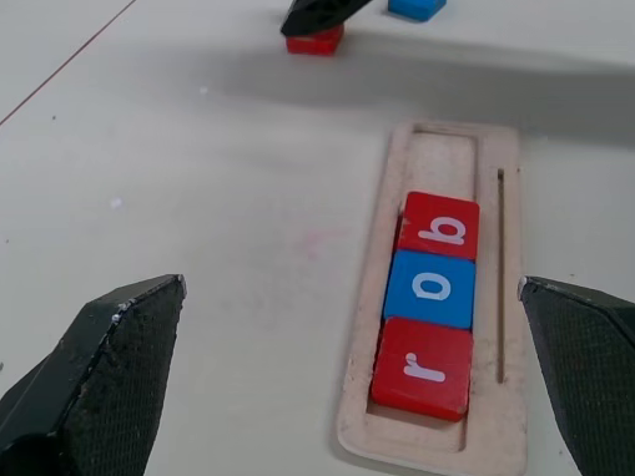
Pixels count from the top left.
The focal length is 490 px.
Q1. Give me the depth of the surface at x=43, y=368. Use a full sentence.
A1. From where the picture was taken, the surface at x=43, y=368 is about 0.063 meters away.

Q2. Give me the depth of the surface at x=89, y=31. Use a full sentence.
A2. From where the picture was taken, the surface at x=89, y=31 is about 0.308 meters away.

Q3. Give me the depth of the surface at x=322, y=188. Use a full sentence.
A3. From where the picture was taken, the surface at x=322, y=188 is about 0.224 meters away.

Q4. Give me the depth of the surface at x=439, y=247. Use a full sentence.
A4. From where the picture was taken, the surface at x=439, y=247 is about 0.193 meters away.

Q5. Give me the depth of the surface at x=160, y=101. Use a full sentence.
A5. From where the picture was taken, the surface at x=160, y=101 is about 0.261 meters away.

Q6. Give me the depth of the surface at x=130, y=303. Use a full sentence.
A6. From where the picture was taken, the surface at x=130, y=303 is about 0.076 meters away.

